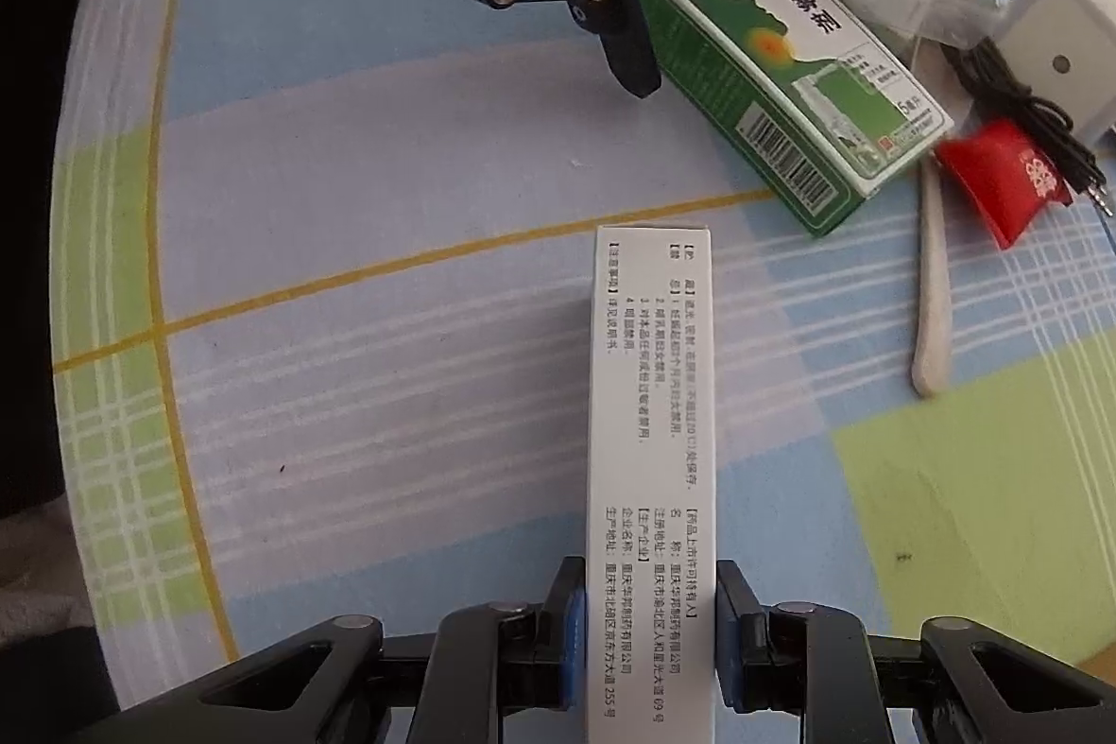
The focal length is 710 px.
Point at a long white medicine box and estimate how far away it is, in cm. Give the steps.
Location: (650, 472)
Opposite edges: (587, 499), (715, 499)
Apparent span = 715 - 587 = 128 px
Real span: about 2.2 cm
Depth = focal length * real span / apparent span = 710 * 2.2 / 128 = 12.2 cm
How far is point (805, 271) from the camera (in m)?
0.18
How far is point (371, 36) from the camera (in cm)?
17.1
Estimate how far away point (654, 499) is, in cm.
11.8
